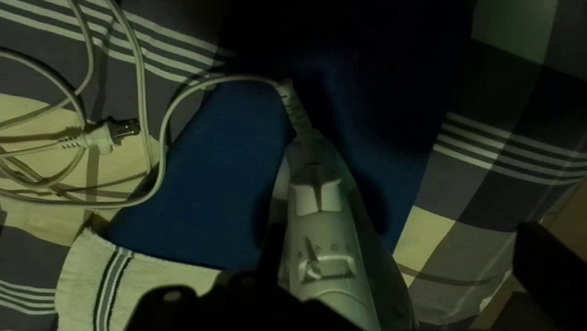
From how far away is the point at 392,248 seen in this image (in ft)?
1.33

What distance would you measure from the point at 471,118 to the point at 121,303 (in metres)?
0.38

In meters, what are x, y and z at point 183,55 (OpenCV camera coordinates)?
(-0.081, -0.080, 0.322)

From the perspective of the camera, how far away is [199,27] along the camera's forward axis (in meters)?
0.31

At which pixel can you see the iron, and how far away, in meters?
(327, 231), 0.193 meters

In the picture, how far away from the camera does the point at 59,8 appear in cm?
31.0

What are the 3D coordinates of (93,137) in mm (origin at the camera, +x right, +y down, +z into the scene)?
(-157, -21, 347)

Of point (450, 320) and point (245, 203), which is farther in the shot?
point (450, 320)

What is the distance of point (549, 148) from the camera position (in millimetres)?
361

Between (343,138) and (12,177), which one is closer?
(343,138)

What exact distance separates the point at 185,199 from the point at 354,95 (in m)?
0.17

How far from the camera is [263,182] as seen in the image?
36.9 centimetres

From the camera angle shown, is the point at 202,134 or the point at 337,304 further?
the point at 202,134

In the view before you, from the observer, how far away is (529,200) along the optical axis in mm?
386

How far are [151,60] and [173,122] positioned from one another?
0.170 feet

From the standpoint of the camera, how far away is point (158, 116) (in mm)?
351

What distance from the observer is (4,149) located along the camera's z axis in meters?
0.37

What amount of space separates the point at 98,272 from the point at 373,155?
28.5 cm
